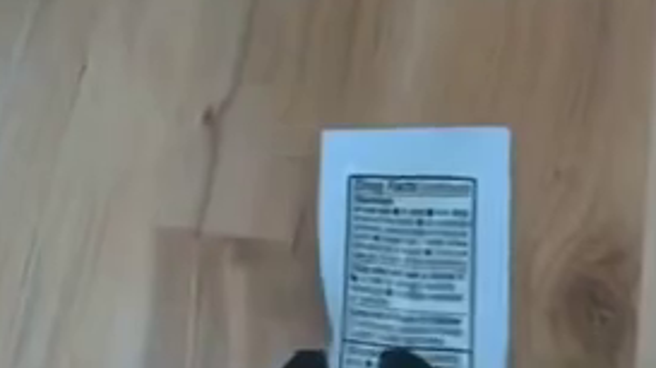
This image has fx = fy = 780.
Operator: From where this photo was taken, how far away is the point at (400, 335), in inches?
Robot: Around 5.1 inches
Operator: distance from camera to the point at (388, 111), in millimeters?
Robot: Around 148 millimeters
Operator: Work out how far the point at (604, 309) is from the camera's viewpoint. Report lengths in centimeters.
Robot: Around 12.8 centimeters
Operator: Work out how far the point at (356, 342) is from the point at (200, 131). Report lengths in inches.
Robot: Around 2.1 inches
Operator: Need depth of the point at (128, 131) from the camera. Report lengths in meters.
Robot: Around 0.155 meters
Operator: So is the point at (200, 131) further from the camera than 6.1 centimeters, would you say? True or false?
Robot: True
